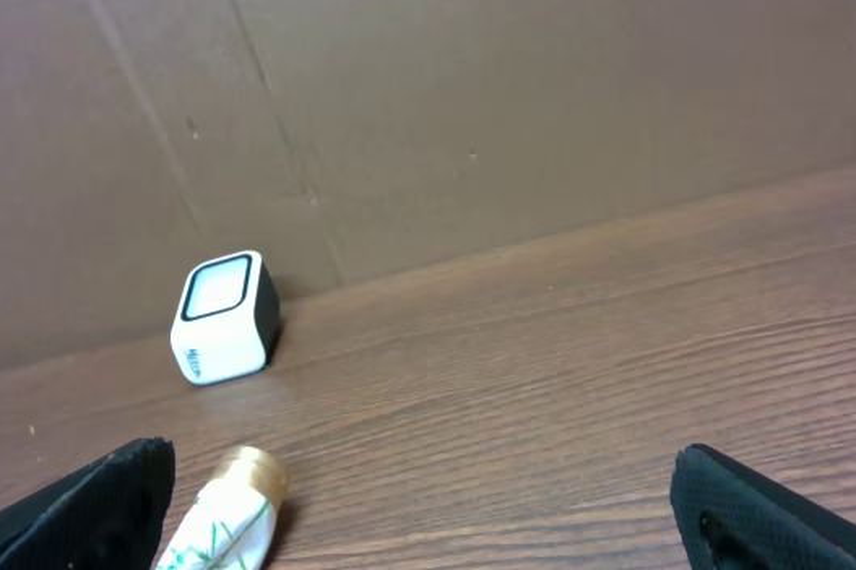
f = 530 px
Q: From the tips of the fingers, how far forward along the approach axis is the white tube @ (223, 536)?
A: About 12.8 centimeters.
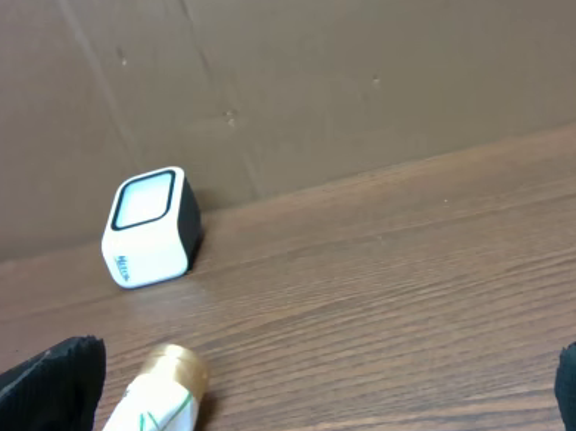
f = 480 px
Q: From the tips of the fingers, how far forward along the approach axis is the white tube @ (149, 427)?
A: About 12.7 centimeters.
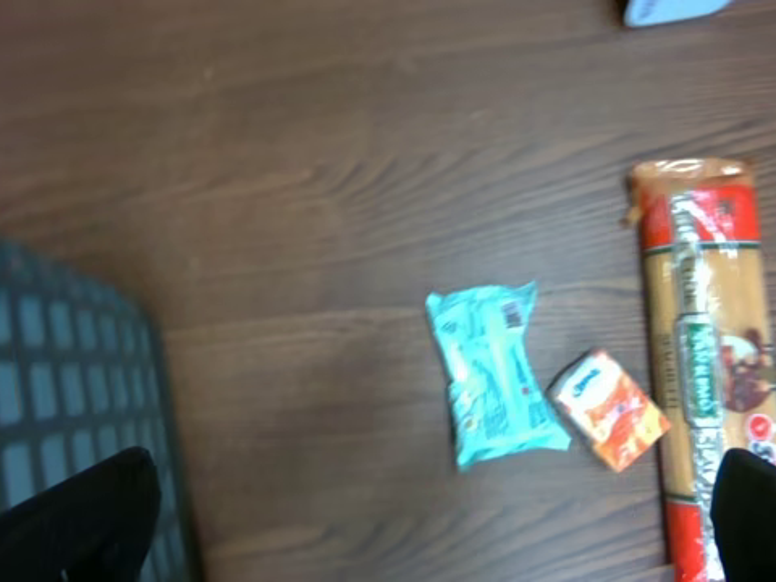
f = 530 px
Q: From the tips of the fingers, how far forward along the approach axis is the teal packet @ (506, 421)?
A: About 22.7 centimeters.
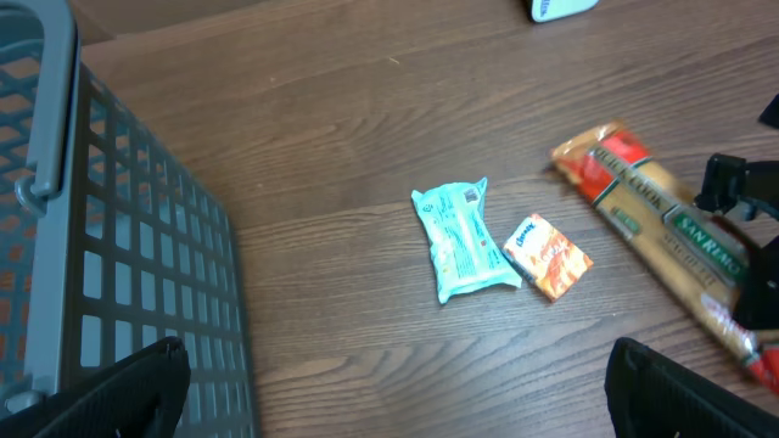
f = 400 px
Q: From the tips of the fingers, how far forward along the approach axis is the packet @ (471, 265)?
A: About 26.1 centimeters.
